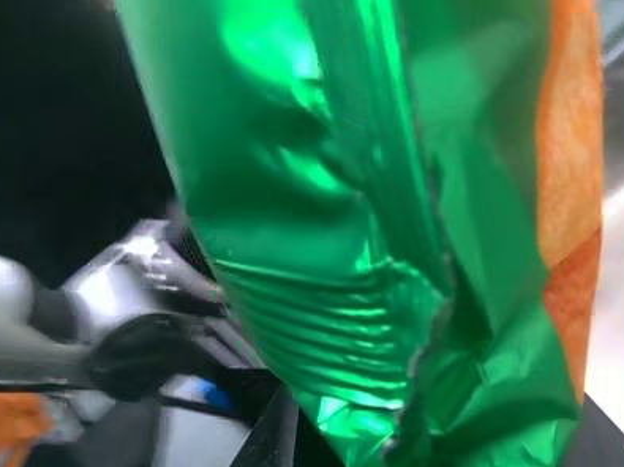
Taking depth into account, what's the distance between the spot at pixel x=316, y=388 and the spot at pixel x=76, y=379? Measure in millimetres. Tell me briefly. I get 326 millimetres.
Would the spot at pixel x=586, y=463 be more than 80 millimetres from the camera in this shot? no
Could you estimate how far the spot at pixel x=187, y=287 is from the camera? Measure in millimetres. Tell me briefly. About 372 millimetres.
